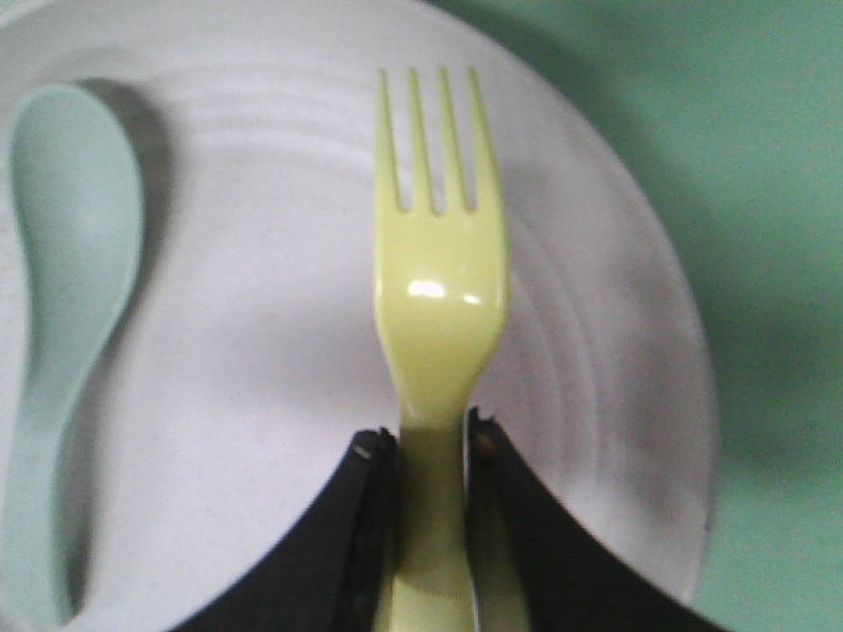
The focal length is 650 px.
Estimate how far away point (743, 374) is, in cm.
16.8
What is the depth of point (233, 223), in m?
0.171
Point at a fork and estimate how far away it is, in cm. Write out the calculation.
Location: (440, 260)
Endpoints: (383, 350), (494, 350)
Apparent span = 494 - 383 = 111 px
Real span ≈ 1.9 cm
Distance = focal length * real span / apparent span = 650 * 1.9 / 111 = 11.1 cm
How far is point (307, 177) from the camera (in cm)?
16.8
